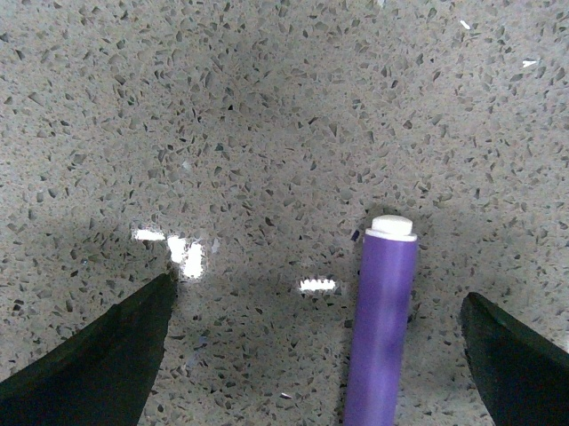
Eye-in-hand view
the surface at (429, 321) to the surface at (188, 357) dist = 7.2 centimeters
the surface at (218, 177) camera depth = 9.8 centimeters
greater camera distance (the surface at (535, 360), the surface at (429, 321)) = The surface at (429, 321)
